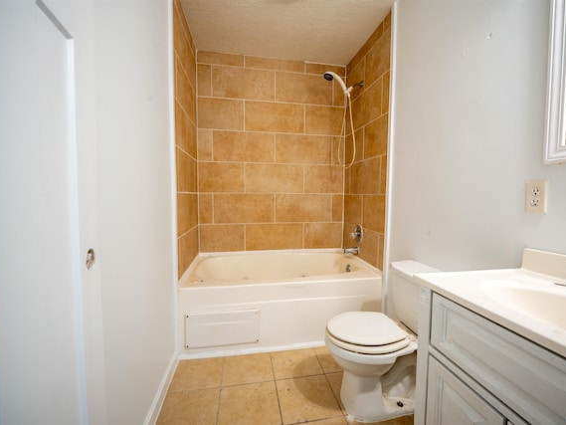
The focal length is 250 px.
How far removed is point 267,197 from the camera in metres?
2.50

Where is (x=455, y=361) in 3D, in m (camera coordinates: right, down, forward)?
(0.50, 0.43, 0.69)

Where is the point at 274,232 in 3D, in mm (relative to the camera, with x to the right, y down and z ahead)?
(-84, 204, 2538)

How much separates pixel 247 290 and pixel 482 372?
1.39 m

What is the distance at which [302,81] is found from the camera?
2.45 m

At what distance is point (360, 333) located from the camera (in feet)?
3.88

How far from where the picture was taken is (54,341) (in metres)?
0.55

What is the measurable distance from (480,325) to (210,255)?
2190 mm

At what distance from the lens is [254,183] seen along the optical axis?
2466 mm

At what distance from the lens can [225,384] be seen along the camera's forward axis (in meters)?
1.47

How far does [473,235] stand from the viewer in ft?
3.63

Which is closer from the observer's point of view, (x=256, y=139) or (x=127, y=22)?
(x=127, y=22)

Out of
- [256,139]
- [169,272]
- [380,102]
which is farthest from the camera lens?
[256,139]

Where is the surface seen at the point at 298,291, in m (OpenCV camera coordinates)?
(0.12, 0.58, 1.80)

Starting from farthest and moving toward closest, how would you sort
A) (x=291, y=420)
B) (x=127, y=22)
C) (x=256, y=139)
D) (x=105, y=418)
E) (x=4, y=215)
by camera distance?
(x=256, y=139) > (x=291, y=420) > (x=127, y=22) > (x=105, y=418) > (x=4, y=215)

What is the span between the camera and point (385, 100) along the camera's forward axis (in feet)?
5.93

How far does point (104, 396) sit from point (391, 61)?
2302 mm

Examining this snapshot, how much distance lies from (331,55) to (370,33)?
413mm

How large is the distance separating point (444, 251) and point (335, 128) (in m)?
1.68

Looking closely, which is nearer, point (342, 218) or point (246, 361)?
point (246, 361)

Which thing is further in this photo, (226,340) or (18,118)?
(226,340)

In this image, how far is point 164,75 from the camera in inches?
57.3

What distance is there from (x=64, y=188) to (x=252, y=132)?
1983mm
